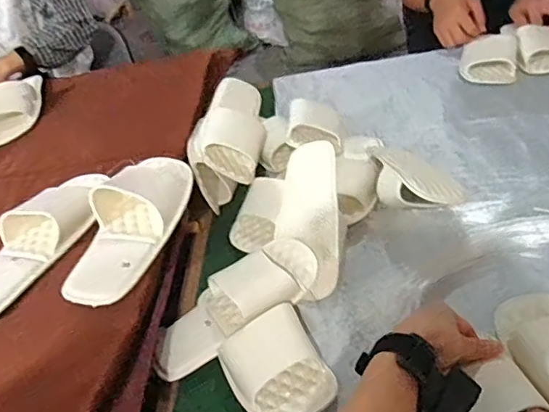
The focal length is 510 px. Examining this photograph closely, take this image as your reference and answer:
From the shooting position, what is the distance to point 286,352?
0.572 meters

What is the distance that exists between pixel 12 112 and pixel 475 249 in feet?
2.795

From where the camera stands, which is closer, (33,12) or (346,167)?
(346,167)

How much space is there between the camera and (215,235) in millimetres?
782

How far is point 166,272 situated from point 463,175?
45.8cm

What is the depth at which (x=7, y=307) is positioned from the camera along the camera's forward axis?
0.612 metres

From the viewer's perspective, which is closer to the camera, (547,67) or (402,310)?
(402,310)

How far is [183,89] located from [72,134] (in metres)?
0.214

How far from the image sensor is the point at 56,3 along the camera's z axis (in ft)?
4.008

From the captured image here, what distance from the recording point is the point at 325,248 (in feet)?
2.157

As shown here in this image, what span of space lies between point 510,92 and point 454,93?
0.097 m

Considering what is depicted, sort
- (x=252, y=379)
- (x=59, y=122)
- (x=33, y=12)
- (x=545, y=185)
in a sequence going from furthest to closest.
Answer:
(x=33, y=12) → (x=59, y=122) → (x=545, y=185) → (x=252, y=379)

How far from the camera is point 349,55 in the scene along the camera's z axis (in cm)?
253.1

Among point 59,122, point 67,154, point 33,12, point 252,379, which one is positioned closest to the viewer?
point 252,379

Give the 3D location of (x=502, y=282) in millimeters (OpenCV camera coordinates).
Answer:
(273, 92, 606)

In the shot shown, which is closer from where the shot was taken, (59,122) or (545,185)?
(545,185)

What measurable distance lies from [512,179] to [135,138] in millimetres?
597

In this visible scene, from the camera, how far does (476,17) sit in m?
1.086

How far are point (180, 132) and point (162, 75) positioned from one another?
238 millimetres

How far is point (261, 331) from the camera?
22.70 inches

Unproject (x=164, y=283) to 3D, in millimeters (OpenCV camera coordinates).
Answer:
(-133, 94, 627)

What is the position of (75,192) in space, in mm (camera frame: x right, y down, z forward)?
(-266, -18, 694)

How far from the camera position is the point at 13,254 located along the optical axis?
66.4cm
